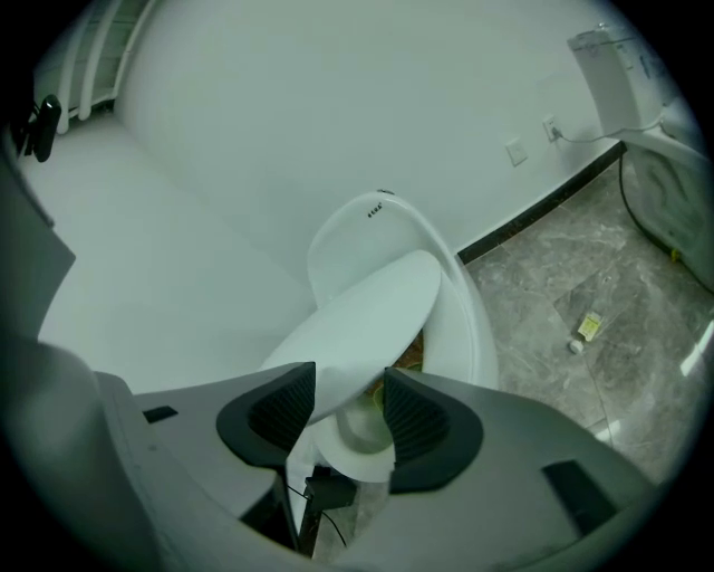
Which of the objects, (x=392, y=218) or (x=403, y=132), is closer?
(x=392, y=218)

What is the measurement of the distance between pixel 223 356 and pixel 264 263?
512 millimetres

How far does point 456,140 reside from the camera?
0.416 metres

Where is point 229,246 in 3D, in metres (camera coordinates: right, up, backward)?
(-0.643, 0.198, -0.722)

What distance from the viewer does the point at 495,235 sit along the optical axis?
0.600 metres

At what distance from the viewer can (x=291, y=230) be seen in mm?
746

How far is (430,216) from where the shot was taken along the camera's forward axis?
0.622 meters

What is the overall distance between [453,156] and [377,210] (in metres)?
0.413

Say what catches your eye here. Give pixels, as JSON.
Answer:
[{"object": "bowl", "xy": [468, 325]}]

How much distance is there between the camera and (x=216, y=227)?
704 millimetres

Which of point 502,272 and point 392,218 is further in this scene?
point 502,272

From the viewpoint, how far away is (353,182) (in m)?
0.580

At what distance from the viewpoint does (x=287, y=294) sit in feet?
2.841

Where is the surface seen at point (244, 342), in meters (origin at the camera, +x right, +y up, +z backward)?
(-0.459, -0.234, -0.599)

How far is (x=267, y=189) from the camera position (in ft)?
2.038

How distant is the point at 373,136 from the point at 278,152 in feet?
1.192

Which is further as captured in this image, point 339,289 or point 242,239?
point 242,239

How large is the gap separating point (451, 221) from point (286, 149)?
0.714 m
